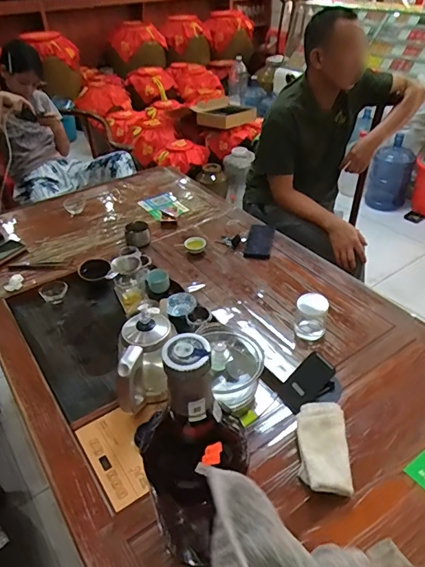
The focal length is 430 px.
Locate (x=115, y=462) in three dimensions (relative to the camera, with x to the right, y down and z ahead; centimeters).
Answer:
(-17.5, 32.1, 77.7)

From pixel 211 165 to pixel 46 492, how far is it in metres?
1.900

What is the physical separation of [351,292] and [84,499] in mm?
742

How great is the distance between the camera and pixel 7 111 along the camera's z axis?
5.828ft

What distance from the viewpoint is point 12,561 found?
1.231 meters

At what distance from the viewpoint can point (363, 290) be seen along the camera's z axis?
1.067 meters

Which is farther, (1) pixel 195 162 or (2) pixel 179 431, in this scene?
(1) pixel 195 162

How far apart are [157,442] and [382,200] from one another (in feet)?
8.468

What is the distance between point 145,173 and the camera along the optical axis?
1.682 m

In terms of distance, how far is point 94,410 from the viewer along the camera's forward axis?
2.846 ft

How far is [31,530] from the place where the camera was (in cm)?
128.0

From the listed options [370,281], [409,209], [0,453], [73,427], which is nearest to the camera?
[73,427]

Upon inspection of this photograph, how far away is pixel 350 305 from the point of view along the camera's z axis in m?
1.042

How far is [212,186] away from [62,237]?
144.3 centimetres

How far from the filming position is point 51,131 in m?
2.010

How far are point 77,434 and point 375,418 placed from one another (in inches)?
22.22

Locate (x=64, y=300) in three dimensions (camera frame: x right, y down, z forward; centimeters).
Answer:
(-37.9, 4.3, 110.3)

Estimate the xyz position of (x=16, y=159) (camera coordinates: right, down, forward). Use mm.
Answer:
(-916, -578, 2022)

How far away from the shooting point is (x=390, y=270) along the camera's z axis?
86.01 inches

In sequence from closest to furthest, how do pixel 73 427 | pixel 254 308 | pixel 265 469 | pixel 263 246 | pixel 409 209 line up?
pixel 265 469, pixel 73 427, pixel 254 308, pixel 263 246, pixel 409 209

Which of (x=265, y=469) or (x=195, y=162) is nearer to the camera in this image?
(x=265, y=469)

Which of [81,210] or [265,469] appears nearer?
[265,469]

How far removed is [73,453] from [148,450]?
287mm
